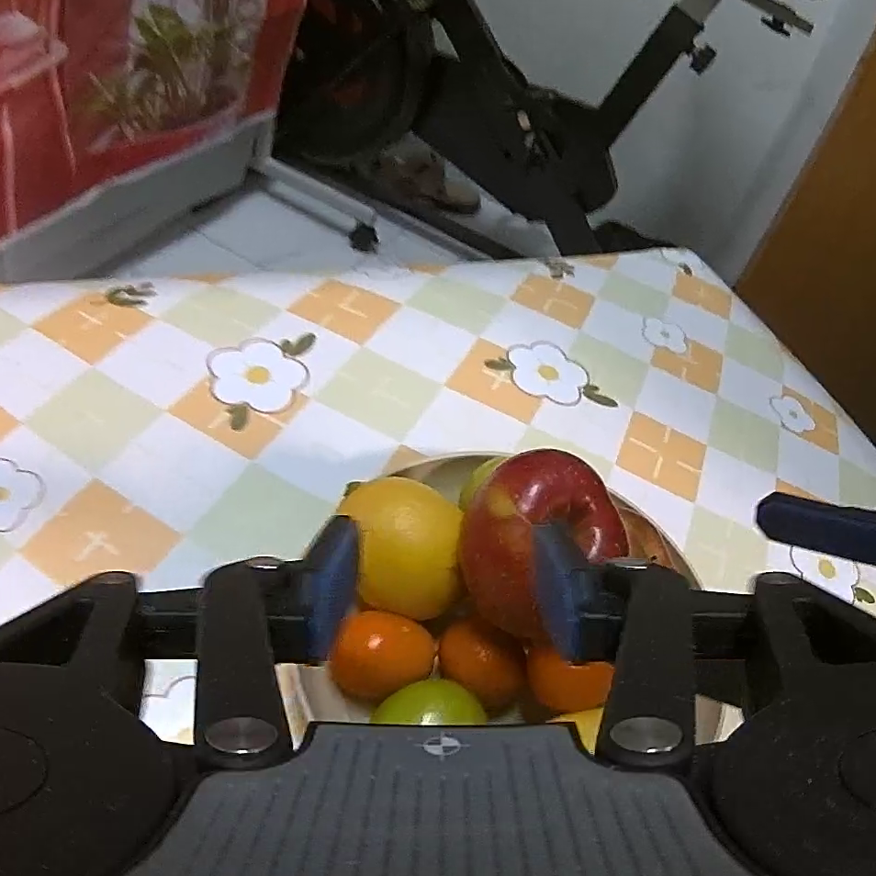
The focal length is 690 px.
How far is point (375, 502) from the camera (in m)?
0.265
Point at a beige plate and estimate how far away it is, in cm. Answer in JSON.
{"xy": [311, 697], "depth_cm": 23.5}
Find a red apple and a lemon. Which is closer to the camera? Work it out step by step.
Red apple: at (531, 489), depth ≈ 23.1 cm
Lemon: at (409, 522), depth ≈ 26.0 cm
Compare the depths: 23.1 < 26.0
Answer: red apple
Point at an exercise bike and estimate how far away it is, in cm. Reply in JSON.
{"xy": [367, 79], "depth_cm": 121.4}
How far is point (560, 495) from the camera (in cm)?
23.1
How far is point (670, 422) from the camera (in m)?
0.429
